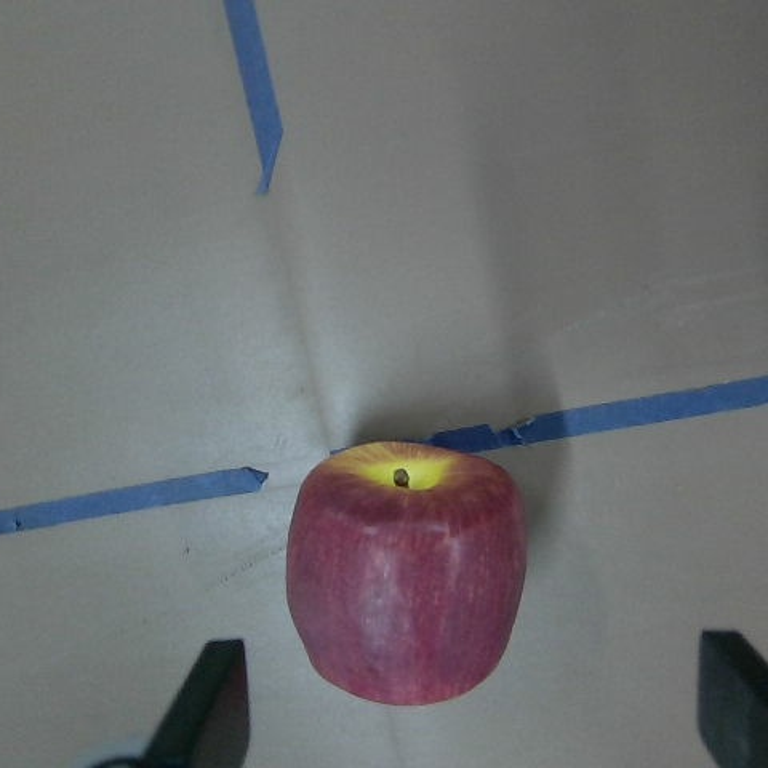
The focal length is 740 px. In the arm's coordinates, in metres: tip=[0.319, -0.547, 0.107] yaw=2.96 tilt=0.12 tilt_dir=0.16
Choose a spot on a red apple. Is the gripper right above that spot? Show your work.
Red apple: pixel (407, 535)
Spot straight below the gripper: (476, 572)
Offset right in the picture: about -0.019 m
Offset up in the picture: about 0.011 m
Picture right, in the arm's axes = (cos(yaw), sin(yaw)) = (cos(2.96), sin(2.96)) = (-0.984, 0.181)
Picture up, in the arm's axes = (-sin(yaw), cos(yaw)) = (-0.181, -0.984)
Move = offset right * picture right + offset up * picture up = -0.019 * (-0.984, 0.181) + 0.011 * (-0.181, -0.984) = (0.017, -0.014) m
New position = tip + move = (0.319, -0.547) + (0.017, -0.014) = (0.336, -0.561) m
Distance to move = sqrt(0.017^2 + (-0.014)^2) = 0.022 m
Lined up (within 0.02 m)? 0.022 >= 0.02, so no
